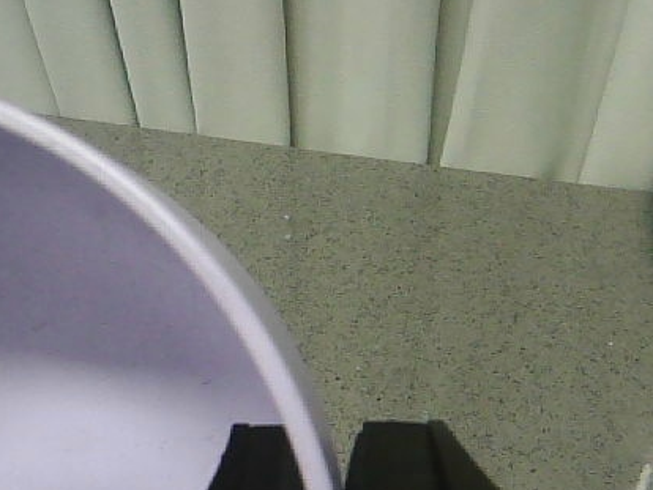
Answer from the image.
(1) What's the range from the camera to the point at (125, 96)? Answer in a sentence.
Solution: Measured from the camera, the point at (125, 96) is 759 millimetres away.
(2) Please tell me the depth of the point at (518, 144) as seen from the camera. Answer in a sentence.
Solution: The image puts the point at (518, 144) at a depth of 692 millimetres.
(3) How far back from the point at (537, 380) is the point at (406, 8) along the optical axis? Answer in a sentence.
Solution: The camera's distance to the point at (406, 8) is greater than its distance to the point at (537, 380) by 128 millimetres.
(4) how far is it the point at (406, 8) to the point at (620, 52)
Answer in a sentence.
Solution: The point at (406, 8) and the point at (620, 52) are 174 millimetres apart.
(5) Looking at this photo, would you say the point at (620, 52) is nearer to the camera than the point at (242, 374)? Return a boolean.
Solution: false
